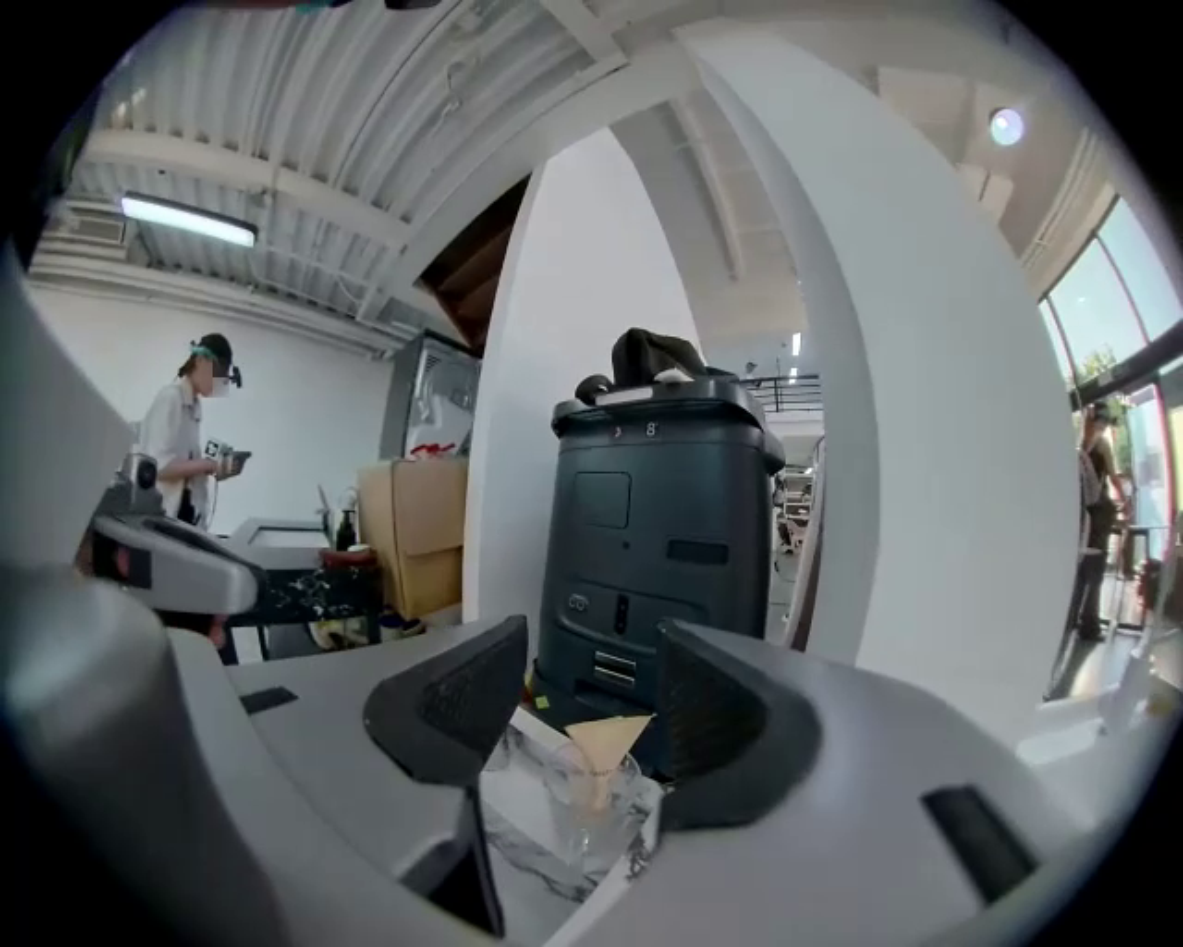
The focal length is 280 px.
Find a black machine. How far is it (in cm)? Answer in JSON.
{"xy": [649, 537], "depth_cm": 55.2}
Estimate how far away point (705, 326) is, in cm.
523.9
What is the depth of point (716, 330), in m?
5.167
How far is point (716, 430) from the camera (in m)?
0.520
